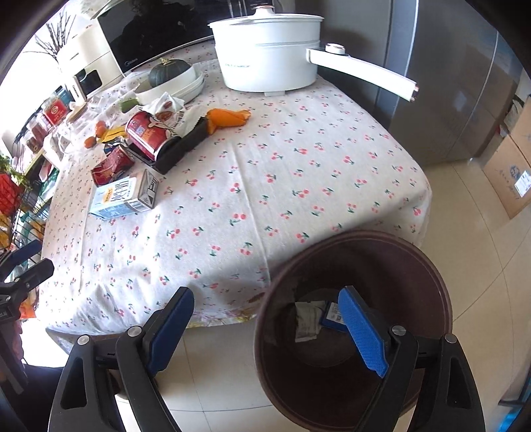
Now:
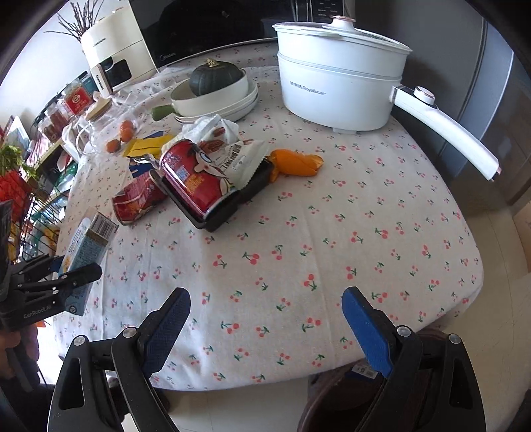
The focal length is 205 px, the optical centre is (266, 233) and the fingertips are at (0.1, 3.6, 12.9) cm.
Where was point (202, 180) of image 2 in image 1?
[153, 131]
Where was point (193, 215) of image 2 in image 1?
[148, 159]
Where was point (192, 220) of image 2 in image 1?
[147, 162]
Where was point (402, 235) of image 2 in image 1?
[321, 150]
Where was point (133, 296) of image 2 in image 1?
[105, 240]
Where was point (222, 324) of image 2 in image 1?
[167, 233]
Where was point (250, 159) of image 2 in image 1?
[190, 118]
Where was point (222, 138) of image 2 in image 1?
[171, 109]
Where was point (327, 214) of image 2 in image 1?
[251, 145]
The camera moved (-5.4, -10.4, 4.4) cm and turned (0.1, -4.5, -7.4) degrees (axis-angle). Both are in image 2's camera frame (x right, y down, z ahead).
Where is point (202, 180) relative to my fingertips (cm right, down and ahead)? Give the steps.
Same point in image 1: (153, 131)
Lens distortion: too large to triangulate
Depth: about 18.9 cm
Right of the camera: about -6.4 cm
Down from the camera: about -5.3 cm
Offset = (right, down, depth) - fingertips = (-6.4, -5.3, 18.9) - (0.1, 3.6, 12.9) = (-6.5, -8.9, 6.0) cm
Would closing now pinch that exact spot? no
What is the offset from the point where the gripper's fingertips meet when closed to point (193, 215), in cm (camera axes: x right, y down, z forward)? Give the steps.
Same point in image 1: (148, 159)
Lens distortion: too large to triangulate
Depth: about 20.9 cm
Right of the camera: about -7.9 cm
Down from the camera: about -2.0 cm
Offset = (right, down, depth) - fingertips = (-7.9, -2.0, 20.9) - (0.1, 3.6, 12.9) = (-8.0, -5.6, 8.0) cm
Would closing now pinch that exact spot? no
